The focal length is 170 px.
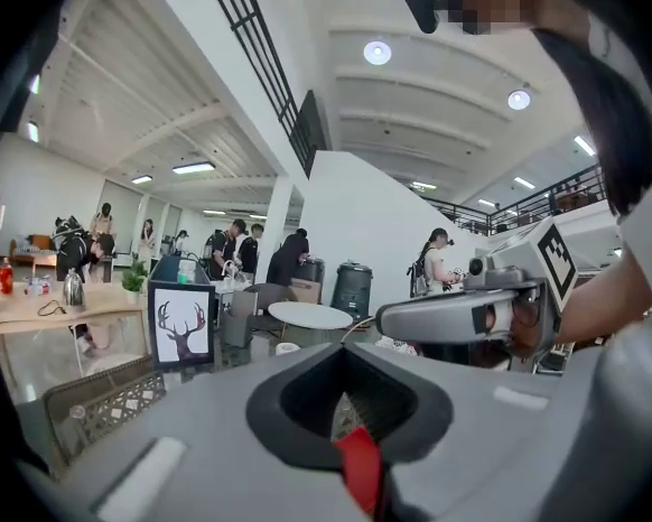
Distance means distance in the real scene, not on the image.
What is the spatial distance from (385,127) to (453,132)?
2.063 meters

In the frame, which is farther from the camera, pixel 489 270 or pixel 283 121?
pixel 283 121

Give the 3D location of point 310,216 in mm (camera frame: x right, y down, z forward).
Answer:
(-307, -882, 3305)

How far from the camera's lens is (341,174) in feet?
10.753

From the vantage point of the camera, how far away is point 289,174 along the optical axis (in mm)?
2654

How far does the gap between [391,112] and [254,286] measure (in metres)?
5.454

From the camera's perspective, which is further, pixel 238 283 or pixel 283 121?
pixel 283 121

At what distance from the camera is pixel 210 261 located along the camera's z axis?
7.191 feet

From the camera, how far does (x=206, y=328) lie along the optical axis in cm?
35.4

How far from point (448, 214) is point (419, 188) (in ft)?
8.079

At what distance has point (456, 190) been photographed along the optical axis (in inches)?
216.79

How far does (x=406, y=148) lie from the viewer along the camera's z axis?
15.460ft

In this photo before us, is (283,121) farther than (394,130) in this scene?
No

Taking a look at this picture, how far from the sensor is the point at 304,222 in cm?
331.9

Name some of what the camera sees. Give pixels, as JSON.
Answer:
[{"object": "red tray", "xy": [361, 469]}]

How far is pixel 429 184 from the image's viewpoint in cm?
569.4

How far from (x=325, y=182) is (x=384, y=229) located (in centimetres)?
156.4

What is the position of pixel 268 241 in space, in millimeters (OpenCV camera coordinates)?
(-931, -313, 2661)
